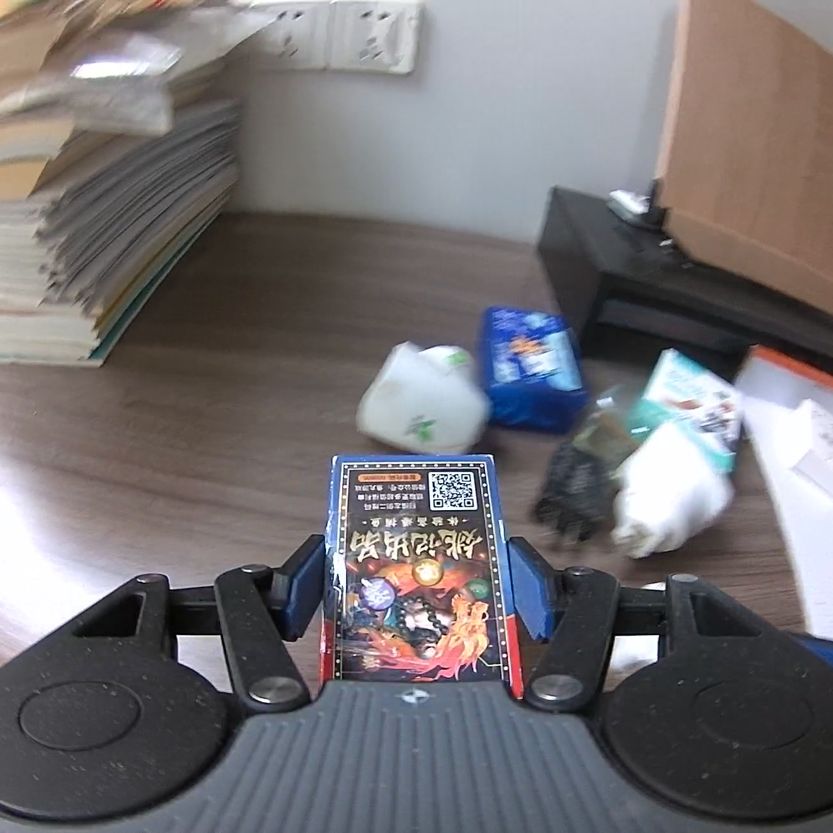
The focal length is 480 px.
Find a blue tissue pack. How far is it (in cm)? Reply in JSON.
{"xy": [532, 380], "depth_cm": 27.0}
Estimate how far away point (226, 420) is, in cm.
26.5
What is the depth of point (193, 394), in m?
0.28
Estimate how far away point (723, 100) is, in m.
0.26
